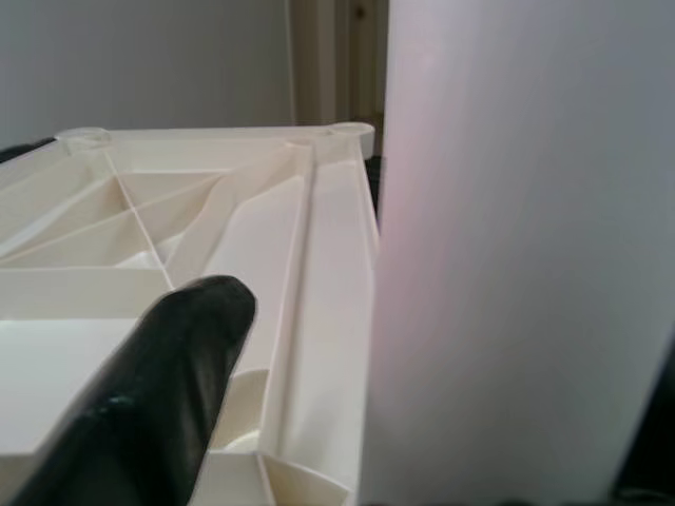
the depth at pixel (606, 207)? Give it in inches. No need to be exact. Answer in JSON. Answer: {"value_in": 3}
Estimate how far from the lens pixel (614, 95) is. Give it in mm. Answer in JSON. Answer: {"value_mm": 64}
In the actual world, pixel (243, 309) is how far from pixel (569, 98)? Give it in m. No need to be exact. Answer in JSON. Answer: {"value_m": 0.07}
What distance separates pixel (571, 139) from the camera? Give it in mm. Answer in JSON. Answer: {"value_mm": 67}
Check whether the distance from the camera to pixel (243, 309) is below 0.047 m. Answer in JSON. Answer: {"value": false}
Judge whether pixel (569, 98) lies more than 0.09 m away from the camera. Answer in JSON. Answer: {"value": false}
